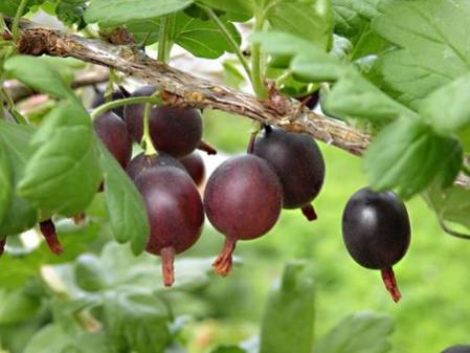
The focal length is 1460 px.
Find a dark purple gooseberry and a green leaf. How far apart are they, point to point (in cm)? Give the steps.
Dark purple gooseberry: at (242, 202), depth ≈ 28.2 cm
Green leaf: at (63, 162), depth ≈ 24.9 cm
Gap in the image plane ≈ 3.2 cm
Depth gap = 28.2 − 24.9 = 3.3 cm
Straight-line distance = √(gap in the image plane² + depth gap²) = √(3.2² + 3.3²) = 4.6 cm
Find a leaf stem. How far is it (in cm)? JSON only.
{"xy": [258, 64], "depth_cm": 27.8}
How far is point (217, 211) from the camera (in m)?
0.28
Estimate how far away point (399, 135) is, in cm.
24.1
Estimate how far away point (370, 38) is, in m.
0.32
